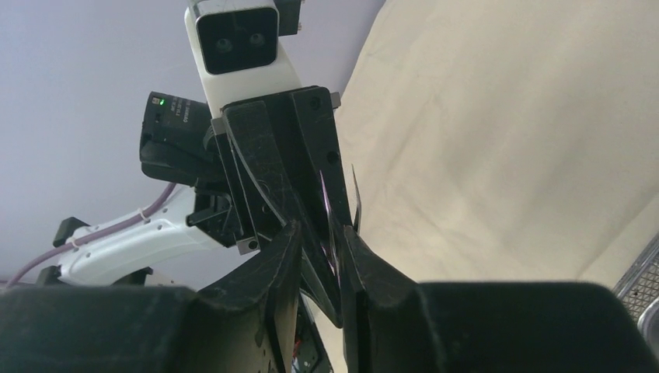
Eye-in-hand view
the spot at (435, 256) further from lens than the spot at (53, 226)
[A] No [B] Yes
A
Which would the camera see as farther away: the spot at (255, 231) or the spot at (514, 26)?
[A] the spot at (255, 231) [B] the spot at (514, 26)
B
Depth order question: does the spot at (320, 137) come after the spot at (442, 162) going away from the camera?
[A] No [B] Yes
A
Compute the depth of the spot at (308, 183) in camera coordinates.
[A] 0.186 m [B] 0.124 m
A
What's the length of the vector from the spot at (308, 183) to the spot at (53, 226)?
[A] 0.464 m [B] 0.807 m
B
